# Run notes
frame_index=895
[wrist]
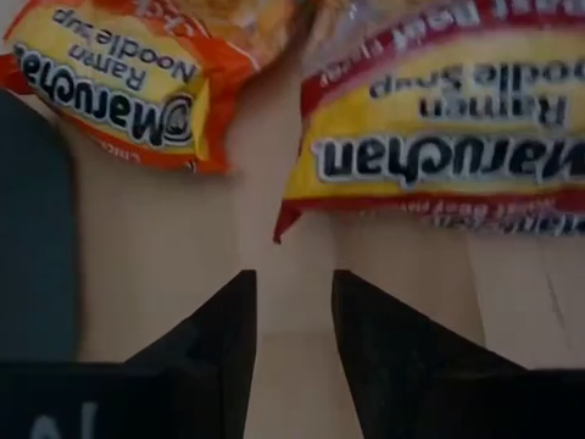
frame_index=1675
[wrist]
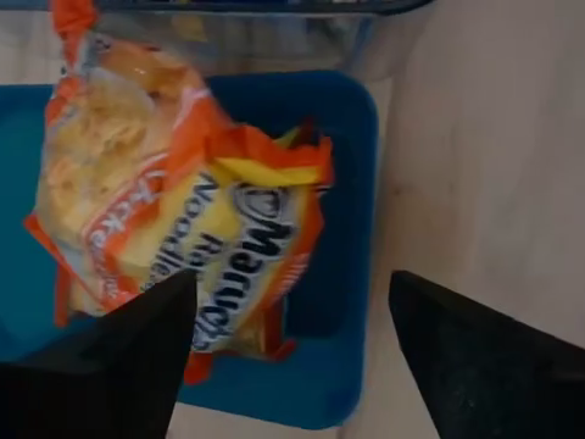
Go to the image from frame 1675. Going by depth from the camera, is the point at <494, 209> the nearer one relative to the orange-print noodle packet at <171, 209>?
No

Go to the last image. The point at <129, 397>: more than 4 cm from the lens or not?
Yes

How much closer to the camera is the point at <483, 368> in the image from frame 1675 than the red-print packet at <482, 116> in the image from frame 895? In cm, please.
4 cm

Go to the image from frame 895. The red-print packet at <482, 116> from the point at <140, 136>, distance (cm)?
12 cm

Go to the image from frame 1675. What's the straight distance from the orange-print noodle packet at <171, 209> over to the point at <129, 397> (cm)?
6 cm

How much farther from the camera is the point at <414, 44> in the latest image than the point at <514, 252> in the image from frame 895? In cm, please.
3 cm

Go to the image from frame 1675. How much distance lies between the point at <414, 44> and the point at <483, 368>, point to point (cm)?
16 cm

